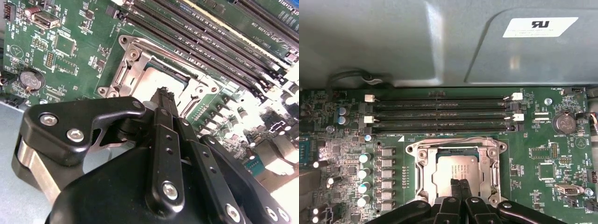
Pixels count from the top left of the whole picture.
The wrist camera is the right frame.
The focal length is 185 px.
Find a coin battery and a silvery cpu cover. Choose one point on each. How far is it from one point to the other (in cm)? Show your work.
Coin battery: pixel (564, 123), depth ≈ 18.9 cm
Silvery cpu cover: pixel (456, 172), depth ≈ 17.9 cm
Offset in the image plane ≈ 12.2 cm
Depth offset = 18.9 - 17.9 = 1.0 cm
Total distance = √(offset in the image plane² + depth offset²) = √(12.2² + 1.0²) = 12.2 cm
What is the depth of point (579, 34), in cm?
9.7
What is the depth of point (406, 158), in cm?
18.6
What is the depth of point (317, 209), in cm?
16.8
